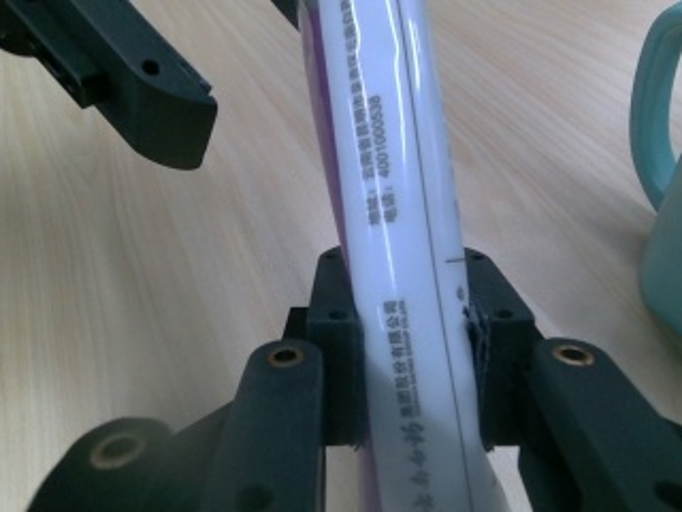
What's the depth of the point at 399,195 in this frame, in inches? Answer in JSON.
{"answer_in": 3.1}
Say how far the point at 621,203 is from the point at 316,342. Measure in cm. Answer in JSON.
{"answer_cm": 19.0}
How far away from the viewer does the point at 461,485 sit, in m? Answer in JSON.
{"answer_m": 0.076}
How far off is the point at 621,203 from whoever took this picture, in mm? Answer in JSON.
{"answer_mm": 207}
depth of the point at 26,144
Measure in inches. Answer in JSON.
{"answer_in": 12.9}
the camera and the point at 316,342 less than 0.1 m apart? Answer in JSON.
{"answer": true}
